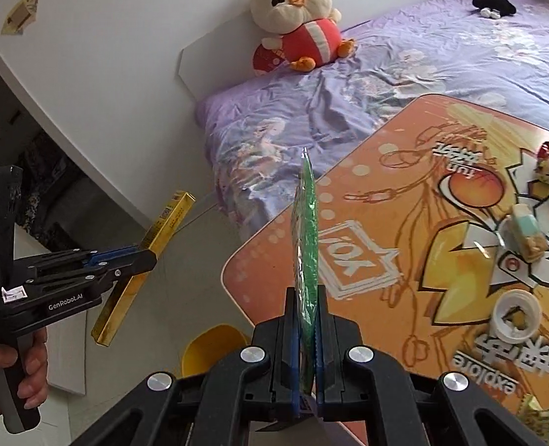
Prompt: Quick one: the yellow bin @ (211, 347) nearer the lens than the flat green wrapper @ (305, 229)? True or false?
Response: False.

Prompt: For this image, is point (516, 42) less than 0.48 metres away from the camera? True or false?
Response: False.

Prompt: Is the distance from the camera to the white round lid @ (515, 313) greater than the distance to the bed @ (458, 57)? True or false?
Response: False.

